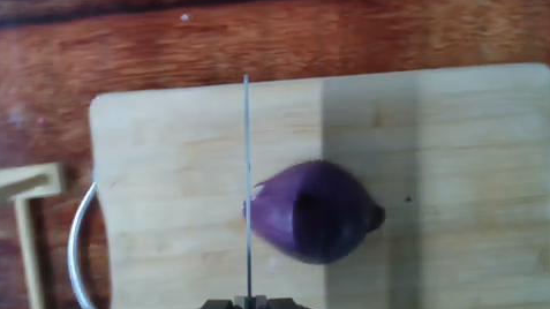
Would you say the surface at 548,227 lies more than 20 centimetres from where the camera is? yes
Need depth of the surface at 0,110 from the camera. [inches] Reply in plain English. Relative to the camera, the surface at 0,110 sits at a depth of 14.7 inches.
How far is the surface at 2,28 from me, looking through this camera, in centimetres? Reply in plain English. In this image, the depth of the surface at 2,28 is roughly 37.1 centimetres.
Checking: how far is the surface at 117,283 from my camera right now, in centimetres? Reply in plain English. The surface at 117,283 is at a depth of 37.1 centimetres.
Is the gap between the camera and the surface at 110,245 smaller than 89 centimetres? yes
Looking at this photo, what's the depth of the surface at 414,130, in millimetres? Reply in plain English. In camera coordinates, the surface at 414,130 has a depth of 380 millimetres.
